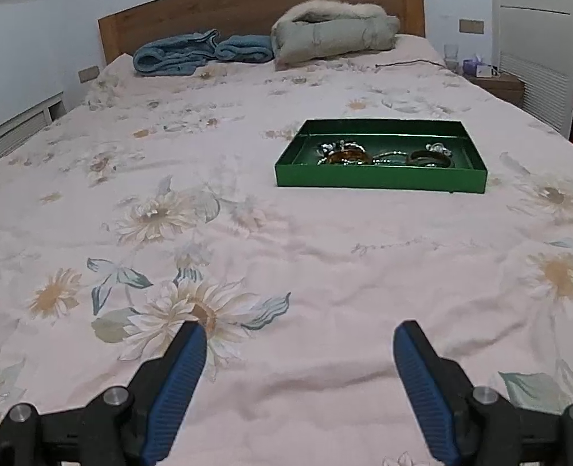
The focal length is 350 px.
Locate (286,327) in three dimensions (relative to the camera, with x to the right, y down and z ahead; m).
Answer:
(0.000, 0.080, 0.292)

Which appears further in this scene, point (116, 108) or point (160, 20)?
point (160, 20)

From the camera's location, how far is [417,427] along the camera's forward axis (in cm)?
20.3

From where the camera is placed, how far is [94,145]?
0.879 m

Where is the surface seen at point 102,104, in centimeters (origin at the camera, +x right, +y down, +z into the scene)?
(-85.9, -59.3, 139.5)

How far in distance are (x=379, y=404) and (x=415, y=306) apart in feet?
0.330

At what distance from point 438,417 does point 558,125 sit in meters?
1.791

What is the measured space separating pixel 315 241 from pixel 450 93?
2.548 ft

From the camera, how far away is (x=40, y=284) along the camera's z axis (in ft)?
1.229

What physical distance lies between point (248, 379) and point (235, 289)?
0.106 meters

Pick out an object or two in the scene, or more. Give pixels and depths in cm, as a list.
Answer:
- wide bed (306,259): 36.4 cm
- shallow rectangular green tray (380,179): 46.2 cm
- crumpled blue blanket (185,54): 146.4 cm
- flat wooden headboard (248,1): 159.3 cm

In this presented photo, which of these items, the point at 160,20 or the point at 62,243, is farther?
the point at 160,20

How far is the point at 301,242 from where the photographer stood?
38.7 centimetres

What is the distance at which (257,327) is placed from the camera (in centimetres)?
29.6

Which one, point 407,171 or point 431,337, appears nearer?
point 431,337

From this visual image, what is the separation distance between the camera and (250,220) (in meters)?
0.437

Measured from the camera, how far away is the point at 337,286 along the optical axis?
0.327 m

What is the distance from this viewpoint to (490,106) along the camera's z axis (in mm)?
763
